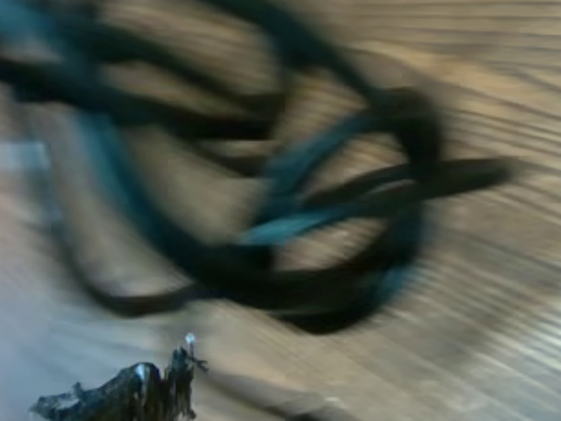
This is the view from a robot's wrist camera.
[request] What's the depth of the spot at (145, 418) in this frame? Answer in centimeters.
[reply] 8.8 cm
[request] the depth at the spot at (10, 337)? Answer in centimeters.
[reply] 45.5 cm
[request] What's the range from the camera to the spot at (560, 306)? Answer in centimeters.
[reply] 20.7 cm
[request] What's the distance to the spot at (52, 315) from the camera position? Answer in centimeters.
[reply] 42.6 cm
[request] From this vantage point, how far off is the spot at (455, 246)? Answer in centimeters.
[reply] 24.0 cm
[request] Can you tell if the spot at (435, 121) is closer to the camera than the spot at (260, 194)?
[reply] yes
